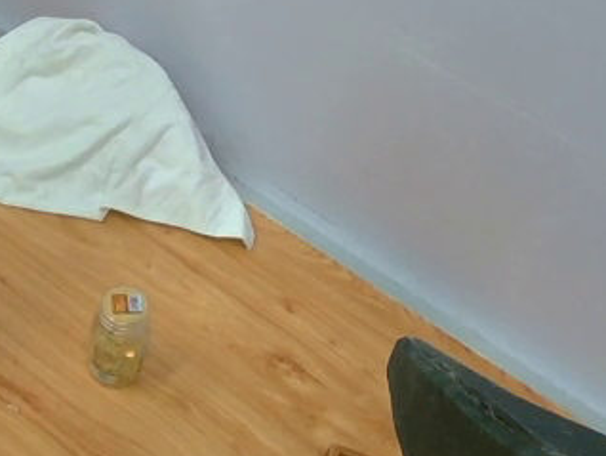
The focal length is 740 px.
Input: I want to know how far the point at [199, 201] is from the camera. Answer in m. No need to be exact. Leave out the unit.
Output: 0.78
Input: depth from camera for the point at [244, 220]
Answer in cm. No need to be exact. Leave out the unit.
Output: 79
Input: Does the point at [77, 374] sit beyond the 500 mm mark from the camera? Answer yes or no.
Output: Yes.
